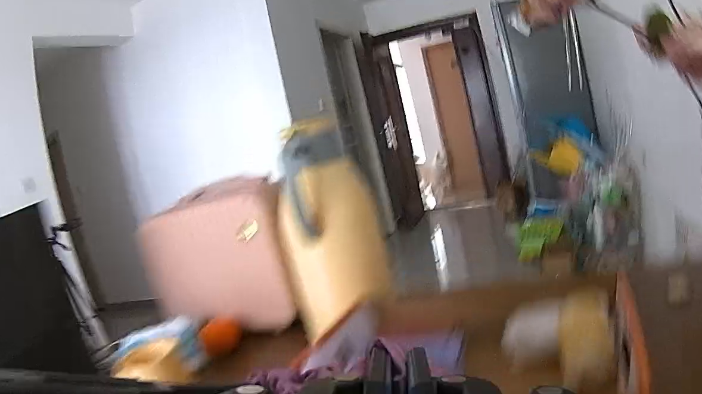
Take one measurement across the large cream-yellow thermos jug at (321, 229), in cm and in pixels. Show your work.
Actual size ~ 13.5 cm
Endpoints: (282, 239), (377, 216)
Size in pixels = sqrt((377 - 282)**2 + (239 - 216)**2) = 98 px
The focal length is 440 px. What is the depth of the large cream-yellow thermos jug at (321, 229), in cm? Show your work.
Depth = focal length * actual size / size in pixels = 440 * 13.5 / 98 = 60.6 cm
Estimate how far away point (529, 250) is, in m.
2.73
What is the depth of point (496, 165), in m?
4.63
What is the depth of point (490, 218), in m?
4.24
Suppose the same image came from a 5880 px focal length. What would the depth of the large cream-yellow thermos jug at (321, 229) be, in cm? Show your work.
Depth = focal length * actual size / size in pixels = 5880 * 13.5 / 98 = 810.0 cm
